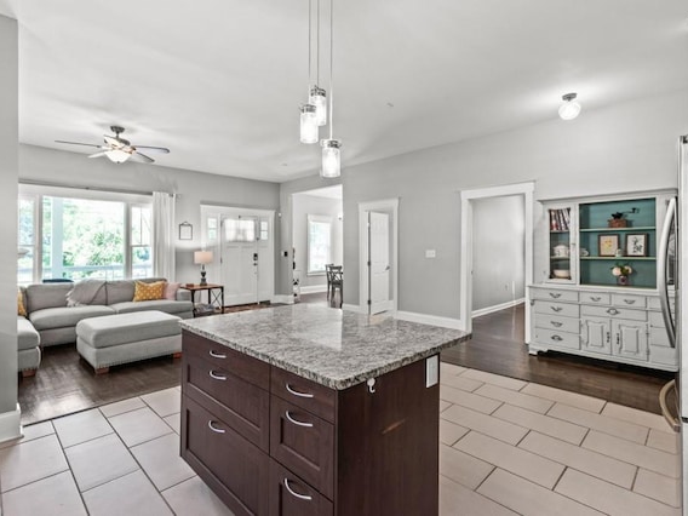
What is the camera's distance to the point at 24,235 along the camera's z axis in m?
5.50

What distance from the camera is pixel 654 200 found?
12.5 feet

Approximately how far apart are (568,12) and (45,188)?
22.2ft

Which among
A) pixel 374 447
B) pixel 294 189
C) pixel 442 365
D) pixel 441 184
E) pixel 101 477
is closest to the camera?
pixel 374 447

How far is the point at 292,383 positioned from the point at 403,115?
12.4ft

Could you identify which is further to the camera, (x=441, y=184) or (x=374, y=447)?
(x=441, y=184)

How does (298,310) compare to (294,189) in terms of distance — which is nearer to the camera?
(298,310)

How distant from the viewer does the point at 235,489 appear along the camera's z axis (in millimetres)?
1634

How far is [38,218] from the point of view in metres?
5.59

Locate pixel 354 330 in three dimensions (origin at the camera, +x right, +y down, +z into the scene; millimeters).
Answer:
(51, 358, 1856)

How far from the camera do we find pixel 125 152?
451 cm

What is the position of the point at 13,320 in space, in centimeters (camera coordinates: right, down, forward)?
(-222, 42, 253)

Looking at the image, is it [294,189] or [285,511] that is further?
[294,189]

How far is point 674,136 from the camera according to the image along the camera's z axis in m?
3.68

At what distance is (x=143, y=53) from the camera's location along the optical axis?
2.98 metres

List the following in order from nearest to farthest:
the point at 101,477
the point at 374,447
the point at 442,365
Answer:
the point at 374,447 → the point at 101,477 → the point at 442,365

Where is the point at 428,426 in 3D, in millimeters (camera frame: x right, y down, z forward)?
(348, 697, 1544)

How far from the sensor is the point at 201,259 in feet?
22.7

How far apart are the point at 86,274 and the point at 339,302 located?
4.74 m

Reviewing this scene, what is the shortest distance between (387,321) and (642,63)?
10.5 ft

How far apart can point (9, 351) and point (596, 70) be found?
5015 millimetres

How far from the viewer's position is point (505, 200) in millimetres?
7840

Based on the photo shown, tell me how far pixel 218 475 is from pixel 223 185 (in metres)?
6.72
